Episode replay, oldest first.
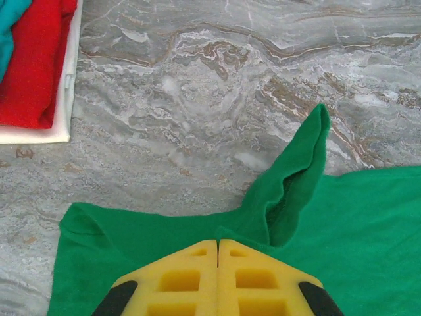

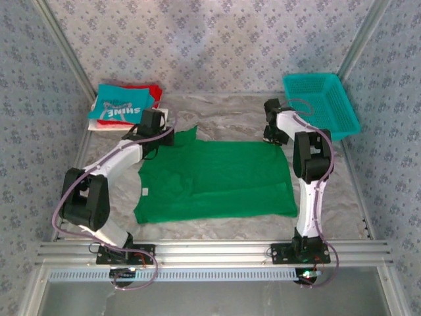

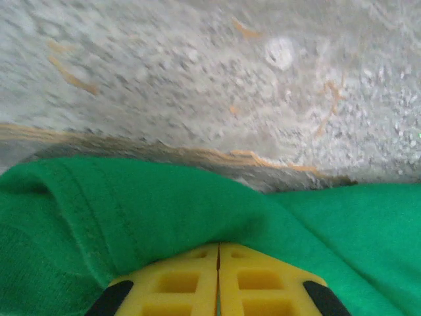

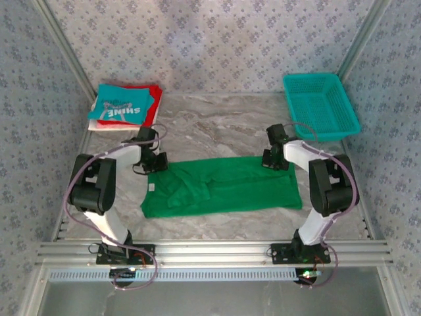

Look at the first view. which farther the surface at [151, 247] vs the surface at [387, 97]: surface at [387, 97]
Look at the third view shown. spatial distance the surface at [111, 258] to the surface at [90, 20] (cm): 6
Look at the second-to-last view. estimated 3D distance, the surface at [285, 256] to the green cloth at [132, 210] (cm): 5
